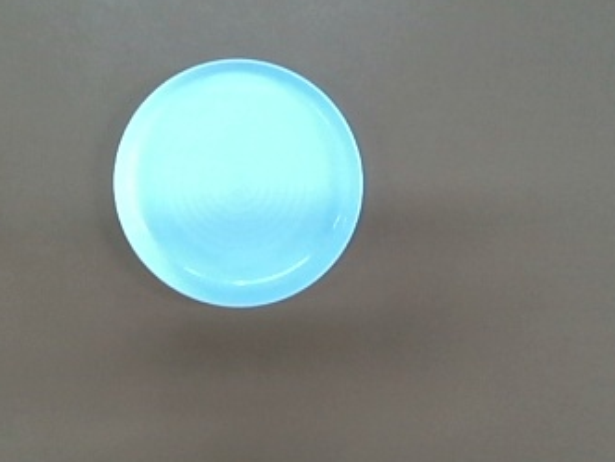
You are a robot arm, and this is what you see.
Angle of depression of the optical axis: 76°
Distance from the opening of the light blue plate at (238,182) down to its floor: 0.01 metres
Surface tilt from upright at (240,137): 88°
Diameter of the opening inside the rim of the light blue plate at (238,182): 0.17 metres
